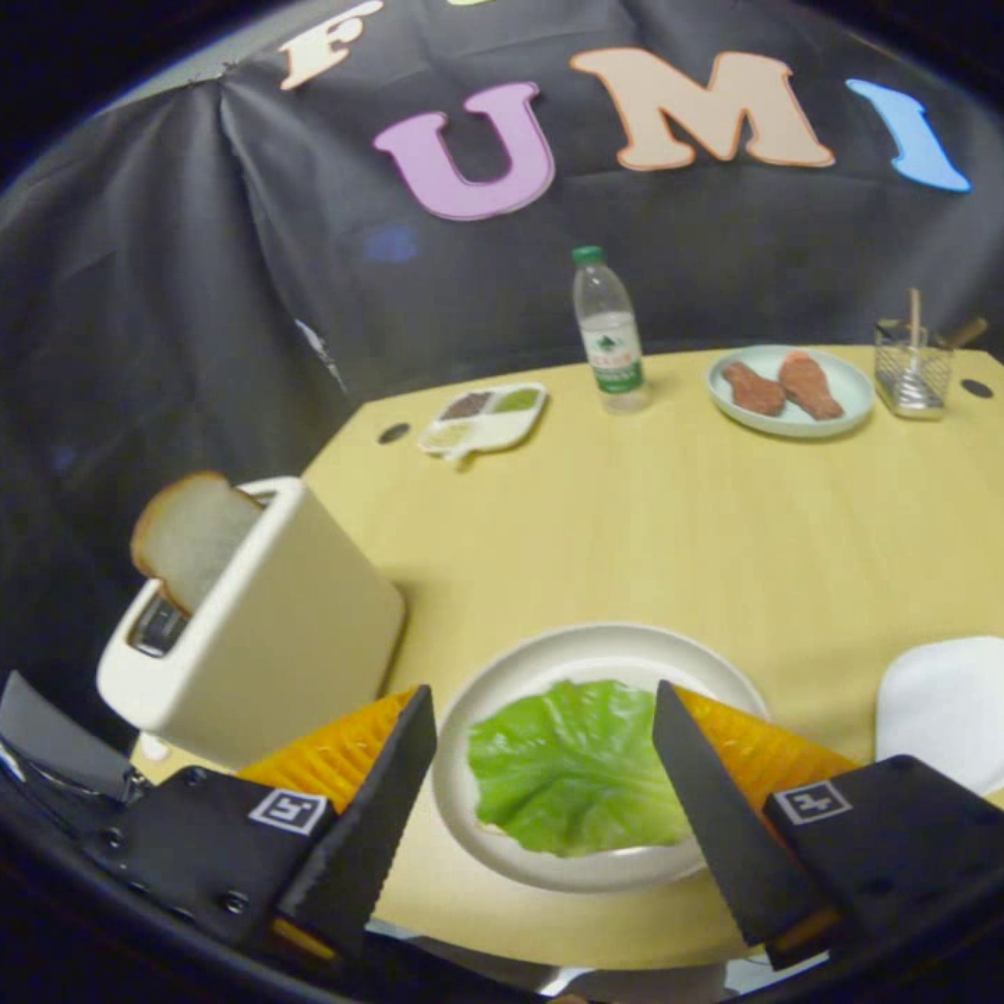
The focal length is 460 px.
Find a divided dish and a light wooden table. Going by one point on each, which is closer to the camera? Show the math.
Divided dish: at (483, 419), depth ≈ 59.1 cm
Light wooden table: at (681, 544), depth ≈ 37.5 cm
Compare the depths: 37.5 < 59.1
Closer to the camera: light wooden table
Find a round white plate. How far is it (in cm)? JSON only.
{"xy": [541, 667], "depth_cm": 29.3}
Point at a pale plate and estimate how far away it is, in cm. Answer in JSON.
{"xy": [789, 395], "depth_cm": 50.0}
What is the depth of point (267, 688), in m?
0.217
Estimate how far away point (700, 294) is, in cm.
68.4
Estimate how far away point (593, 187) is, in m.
0.570
